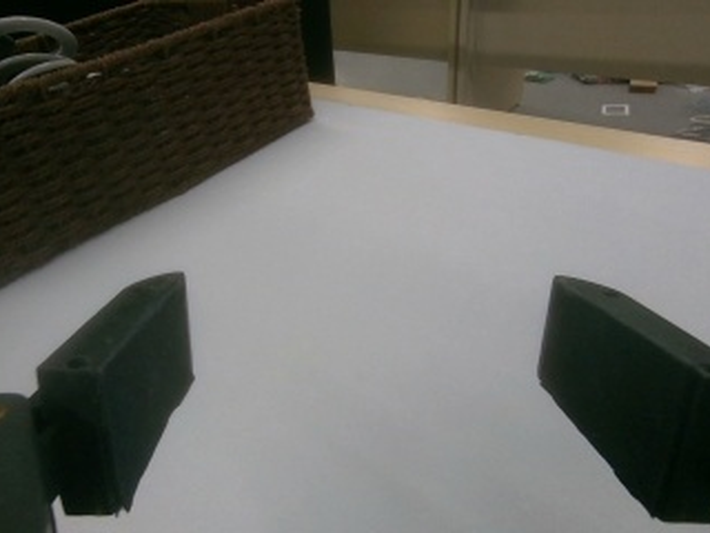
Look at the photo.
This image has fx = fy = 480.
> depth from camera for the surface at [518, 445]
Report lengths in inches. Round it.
8
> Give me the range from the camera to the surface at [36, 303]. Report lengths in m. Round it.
0.30
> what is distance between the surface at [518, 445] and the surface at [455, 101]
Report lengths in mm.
1646
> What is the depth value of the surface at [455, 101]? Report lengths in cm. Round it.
169
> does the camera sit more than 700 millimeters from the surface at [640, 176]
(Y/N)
N
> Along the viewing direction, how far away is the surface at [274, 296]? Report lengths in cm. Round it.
29
